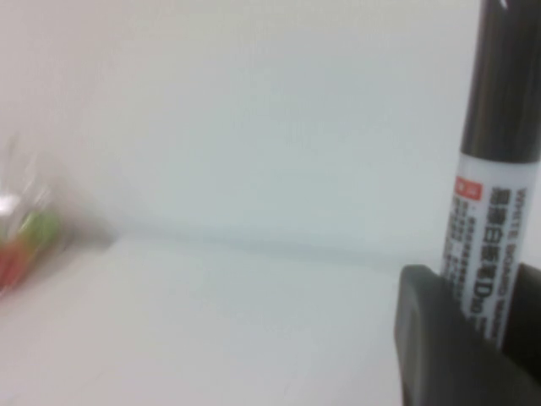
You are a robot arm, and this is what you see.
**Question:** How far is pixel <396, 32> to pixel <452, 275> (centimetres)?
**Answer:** 39.5 cm.

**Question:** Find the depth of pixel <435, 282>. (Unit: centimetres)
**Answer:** 10.1 cm.

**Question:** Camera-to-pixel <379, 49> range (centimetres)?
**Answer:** 46.1 cm.

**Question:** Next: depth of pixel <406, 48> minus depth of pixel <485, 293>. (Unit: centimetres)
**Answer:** 35.5 cm.

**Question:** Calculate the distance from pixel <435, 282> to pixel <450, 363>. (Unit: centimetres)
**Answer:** 3.0 cm.

